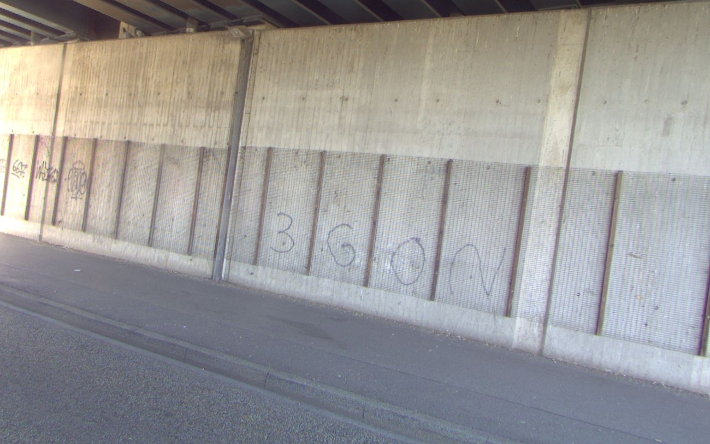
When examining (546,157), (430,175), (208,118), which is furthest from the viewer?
(208,118)

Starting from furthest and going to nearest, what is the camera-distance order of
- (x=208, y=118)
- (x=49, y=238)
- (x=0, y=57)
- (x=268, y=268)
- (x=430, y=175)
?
(x=0, y=57) > (x=49, y=238) > (x=208, y=118) > (x=268, y=268) > (x=430, y=175)

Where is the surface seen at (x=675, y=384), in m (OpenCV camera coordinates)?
(3.75, 1.85, 6.86)

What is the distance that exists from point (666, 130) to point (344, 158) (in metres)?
4.30

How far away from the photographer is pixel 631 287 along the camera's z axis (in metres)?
7.11

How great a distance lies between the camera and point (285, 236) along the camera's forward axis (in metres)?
9.18

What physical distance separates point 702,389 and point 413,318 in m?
3.47

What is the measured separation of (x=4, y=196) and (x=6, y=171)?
60 cm

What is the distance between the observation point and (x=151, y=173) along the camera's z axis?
1058cm

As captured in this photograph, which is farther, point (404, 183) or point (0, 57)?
point (0, 57)

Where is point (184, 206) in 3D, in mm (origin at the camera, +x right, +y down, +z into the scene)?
(-3319, -280, 10167)

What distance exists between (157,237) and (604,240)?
7743 mm

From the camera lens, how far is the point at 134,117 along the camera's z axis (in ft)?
35.6

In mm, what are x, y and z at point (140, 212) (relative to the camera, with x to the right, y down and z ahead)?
(-4423, -185, 10646)

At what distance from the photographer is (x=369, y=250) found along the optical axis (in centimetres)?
853

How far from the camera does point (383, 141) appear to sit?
8.58 m

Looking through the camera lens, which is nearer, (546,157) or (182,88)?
(546,157)

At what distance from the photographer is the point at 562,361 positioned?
7.33 m

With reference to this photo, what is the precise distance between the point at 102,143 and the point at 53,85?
2.35m

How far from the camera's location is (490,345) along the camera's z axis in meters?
7.67

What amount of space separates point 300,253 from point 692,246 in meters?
5.34

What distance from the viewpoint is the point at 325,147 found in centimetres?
895

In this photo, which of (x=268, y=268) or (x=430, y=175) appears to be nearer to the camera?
(x=430, y=175)
